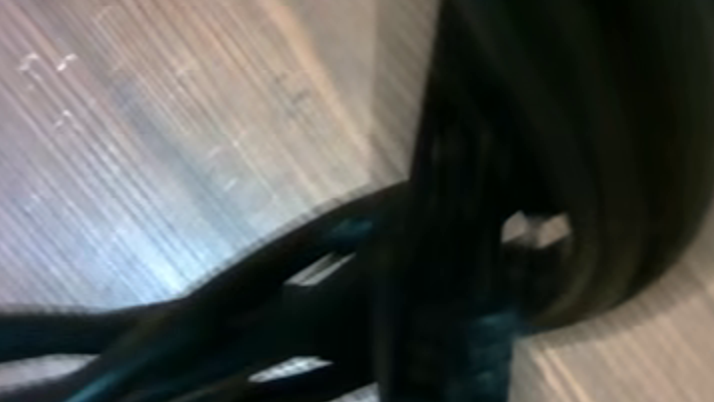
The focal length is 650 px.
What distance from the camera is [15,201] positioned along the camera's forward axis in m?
0.215

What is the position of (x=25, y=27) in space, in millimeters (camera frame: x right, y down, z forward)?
(-105, -55, 231)

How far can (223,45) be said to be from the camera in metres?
0.258

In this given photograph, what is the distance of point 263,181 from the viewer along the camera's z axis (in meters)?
0.251

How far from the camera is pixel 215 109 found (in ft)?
0.821

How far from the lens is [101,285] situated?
21.9cm

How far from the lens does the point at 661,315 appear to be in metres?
0.324

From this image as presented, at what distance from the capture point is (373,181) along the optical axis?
0.887 ft

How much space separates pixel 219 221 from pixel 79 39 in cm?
7.5

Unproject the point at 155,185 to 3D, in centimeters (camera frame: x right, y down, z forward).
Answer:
(-6.7, -0.5, 23.4)

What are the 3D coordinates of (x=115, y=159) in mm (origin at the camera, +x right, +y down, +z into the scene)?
(-78, -13, 231)

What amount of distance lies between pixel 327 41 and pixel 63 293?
0.138m

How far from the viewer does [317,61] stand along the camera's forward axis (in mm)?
274

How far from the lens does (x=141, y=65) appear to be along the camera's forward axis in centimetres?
24.3

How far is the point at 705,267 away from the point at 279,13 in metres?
0.270

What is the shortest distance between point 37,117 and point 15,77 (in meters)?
0.014

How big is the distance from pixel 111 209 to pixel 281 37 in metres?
0.095
